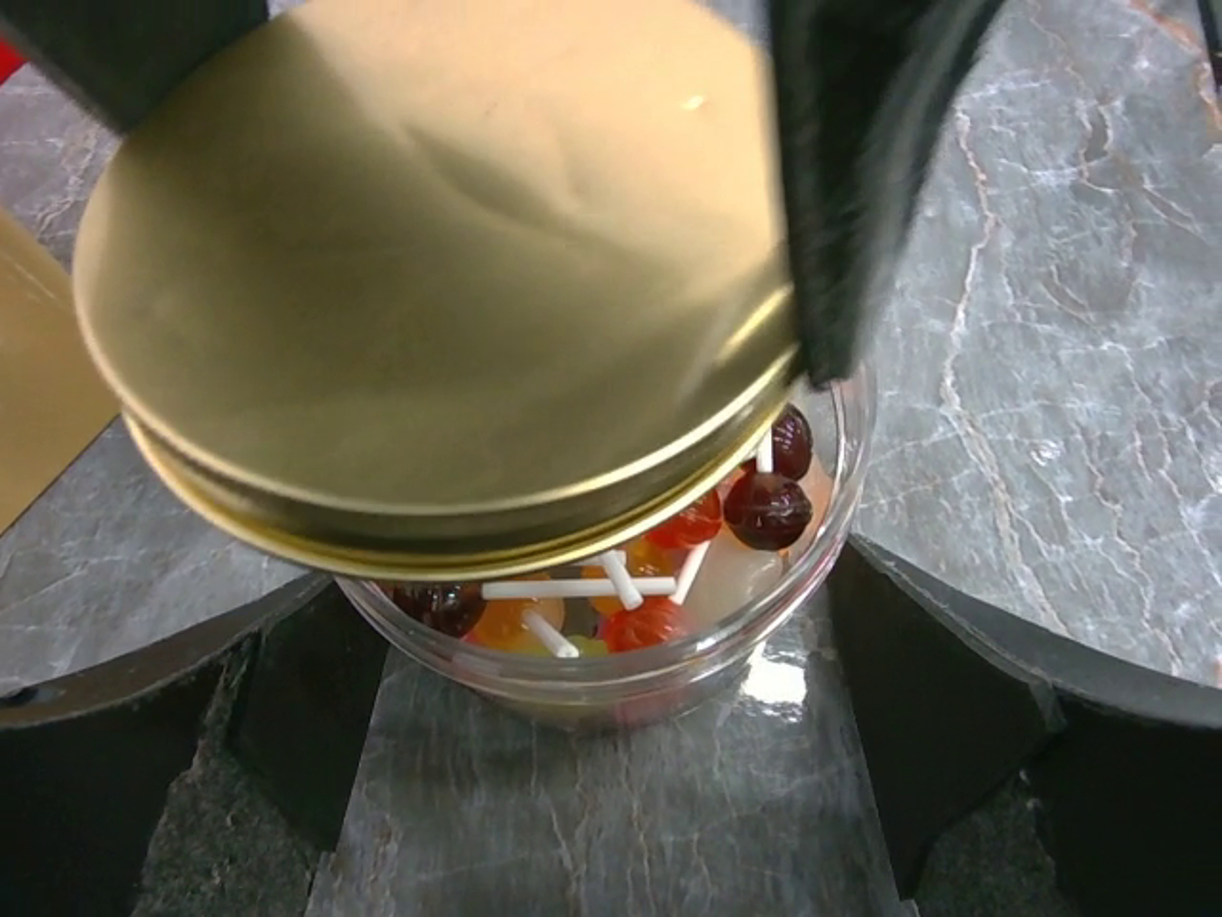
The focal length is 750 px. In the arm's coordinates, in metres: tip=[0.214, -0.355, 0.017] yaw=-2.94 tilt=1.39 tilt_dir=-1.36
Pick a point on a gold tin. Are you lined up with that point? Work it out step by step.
Gold tin: pixel (430, 281)
Going straight down, the gripper lands at: (614, 554)
Error right in the picture ≈ -0.012 m
Error up in the picture ≈ -0.004 m
Picture right, in the arm's axes = (cos(yaw), sin(yaw)) = (cos(-2.94), sin(-2.94)) = (-0.980, -0.200)
Picture up, in the arm's axes = (-sin(yaw), cos(yaw)) = (0.200, -0.980)
Move = error right × picture right + error up × picture up = -0.012 × (-0.980, -0.200) + (-0.004) × (0.200, -0.980) = (0.011, 0.006) m
Target = tip + move = (0.214, -0.355) + (0.011, 0.006) = (0.225, -0.349) m
Length of the move = √(0.011² + 0.006²) = 0.013 m
Lined up (within 0.02 m)? 0.013 < 0.02, so yes
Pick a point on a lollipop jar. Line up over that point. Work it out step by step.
Lollipop jar: pixel (638, 669)
Going straight down, the gripper lands at: (614, 554)
Error right in the picture ≈ 0.006 m
Error up in the picture ≈ -0.030 m
Picture right, in the arm's axes = (cos(yaw), sin(yaw)) = (cos(-2.94), sin(-2.94)) = (-0.980, -0.200)
Picture up, in the arm's axes = (-sin(yaw), cos(yaw)) = (0.200, -0.980)
Move = error right × picture right + error up × picture up = 0.006 × (-0.980, -0.200) + (-0.030) × (0.200, -0.980) = (-0.012, 0.028) m
Target = tip + move = (0.214, -0.355) + (-0.012, 0.028) = (0.202, -0.327) m
Length of the move = √((-0.012)² + 0.028²) = 0.030 m
Lined up before moving (within 0.02 m)? 0.030 ≥ 0.02, so no
